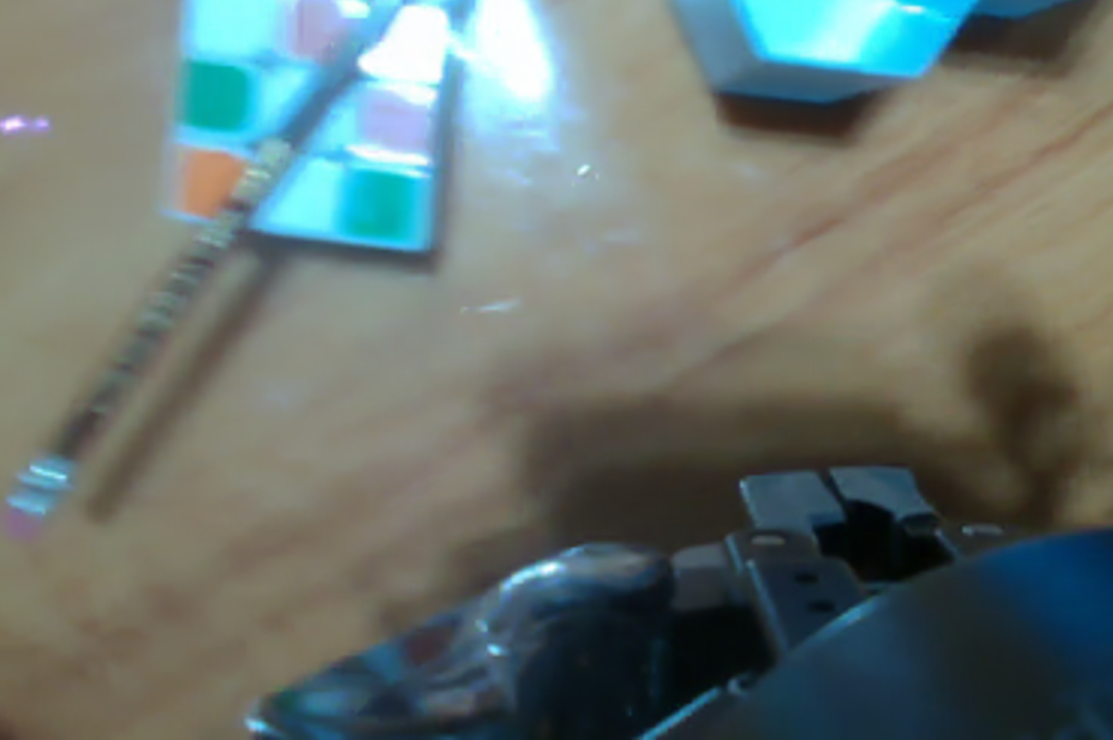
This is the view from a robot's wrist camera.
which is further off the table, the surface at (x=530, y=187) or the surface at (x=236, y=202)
surface at (x=236, y=202)
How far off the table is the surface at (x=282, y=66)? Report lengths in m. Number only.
0.06
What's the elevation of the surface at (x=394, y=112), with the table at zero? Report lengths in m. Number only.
0.06
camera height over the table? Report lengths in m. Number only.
0.36
